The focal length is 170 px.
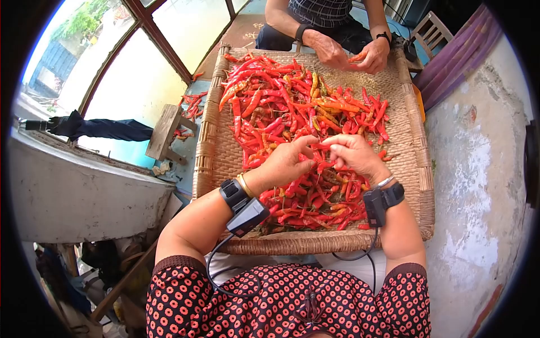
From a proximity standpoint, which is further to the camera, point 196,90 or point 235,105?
point 196,90

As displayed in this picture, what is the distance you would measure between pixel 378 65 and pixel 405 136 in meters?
0.215

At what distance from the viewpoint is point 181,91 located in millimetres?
914

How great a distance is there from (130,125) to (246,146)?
61.2 centimetres

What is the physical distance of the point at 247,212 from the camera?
0.256 metres

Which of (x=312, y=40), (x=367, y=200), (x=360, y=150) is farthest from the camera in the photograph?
(x=312, y=40)

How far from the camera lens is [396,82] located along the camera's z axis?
0.414 meters

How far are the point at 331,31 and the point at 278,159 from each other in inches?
26.36

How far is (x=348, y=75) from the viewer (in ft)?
1.562

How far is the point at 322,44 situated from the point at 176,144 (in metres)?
0.888

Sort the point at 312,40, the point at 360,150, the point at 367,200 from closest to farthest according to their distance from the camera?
the point at 367,200
the point at 360,150
the point at 312,40

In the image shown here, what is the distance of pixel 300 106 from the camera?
0.427 metres

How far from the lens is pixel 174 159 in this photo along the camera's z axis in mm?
786

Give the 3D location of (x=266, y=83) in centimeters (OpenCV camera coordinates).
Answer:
(-2.0, -21.2, 42.3)

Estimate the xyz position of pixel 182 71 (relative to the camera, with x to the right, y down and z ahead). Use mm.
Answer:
(-556, -565, 840)

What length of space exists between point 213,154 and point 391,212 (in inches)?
15.40

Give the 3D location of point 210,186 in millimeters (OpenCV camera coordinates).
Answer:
(-137, 48, 355)

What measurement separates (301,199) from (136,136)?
2.516 ft

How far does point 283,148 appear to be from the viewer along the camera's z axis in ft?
0.992

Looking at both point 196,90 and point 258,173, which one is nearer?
point 258,173

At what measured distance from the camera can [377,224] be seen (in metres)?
0.250

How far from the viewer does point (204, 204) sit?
261 millimetres

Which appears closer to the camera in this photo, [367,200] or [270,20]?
[367,200]
